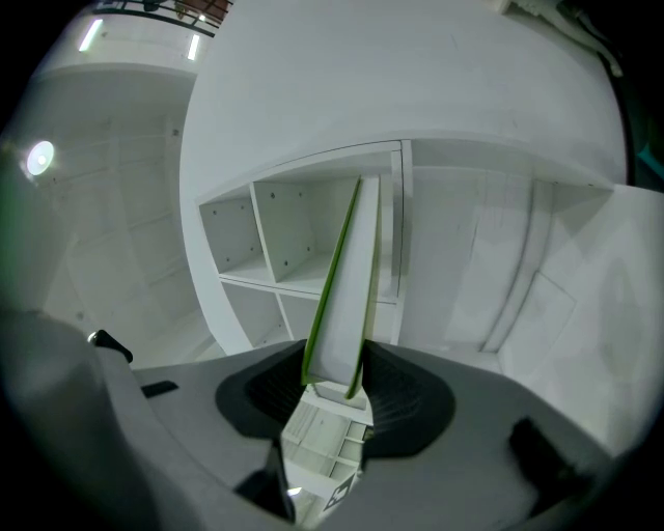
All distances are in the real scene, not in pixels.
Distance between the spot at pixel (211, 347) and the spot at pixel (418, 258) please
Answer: 170.1 in
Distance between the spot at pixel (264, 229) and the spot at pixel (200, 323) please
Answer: 179.0 in
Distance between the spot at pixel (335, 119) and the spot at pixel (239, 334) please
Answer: 69.6 in
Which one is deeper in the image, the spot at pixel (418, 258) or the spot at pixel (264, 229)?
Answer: the spot at pixel (418, 258)
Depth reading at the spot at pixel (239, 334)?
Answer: 52.8 in
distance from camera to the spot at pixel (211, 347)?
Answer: 110.2 in
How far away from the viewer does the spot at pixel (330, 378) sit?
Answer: 3.1 in
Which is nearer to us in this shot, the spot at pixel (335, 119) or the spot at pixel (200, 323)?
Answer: the spot at pixel (335, 119)
